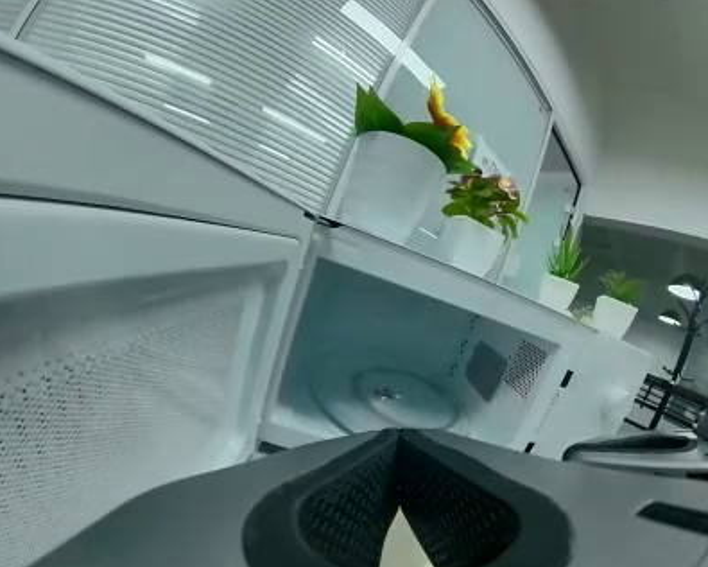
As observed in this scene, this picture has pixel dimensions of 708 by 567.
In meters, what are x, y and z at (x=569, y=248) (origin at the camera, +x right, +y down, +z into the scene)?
(0.300, -0.053, 0.308)

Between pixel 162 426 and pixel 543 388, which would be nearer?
pixel 162 426

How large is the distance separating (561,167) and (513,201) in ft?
6.851

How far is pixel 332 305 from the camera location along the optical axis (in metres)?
0.499

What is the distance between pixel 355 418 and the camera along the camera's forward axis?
12.01 inches

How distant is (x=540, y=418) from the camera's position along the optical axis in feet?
0.828

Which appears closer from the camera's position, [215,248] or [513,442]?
[215,248]

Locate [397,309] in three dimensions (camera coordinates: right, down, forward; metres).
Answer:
(0.080, 0.049, 0.497)

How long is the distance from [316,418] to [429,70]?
119.1 centimetres

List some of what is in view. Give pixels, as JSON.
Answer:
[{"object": "cup", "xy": [400, 551]}]

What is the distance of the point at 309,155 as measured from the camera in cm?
79.5

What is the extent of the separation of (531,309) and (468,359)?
23.1 centimetres

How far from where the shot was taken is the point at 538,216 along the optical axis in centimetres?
159.2

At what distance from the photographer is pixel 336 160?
837mm

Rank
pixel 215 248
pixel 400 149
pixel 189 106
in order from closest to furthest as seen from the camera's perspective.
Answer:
pixel 215 248 < pixel 400 149 < pixel 189 106

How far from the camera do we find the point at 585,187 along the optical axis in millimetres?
1810

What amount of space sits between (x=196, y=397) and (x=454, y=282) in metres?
0.216

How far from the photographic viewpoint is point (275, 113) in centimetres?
71.8
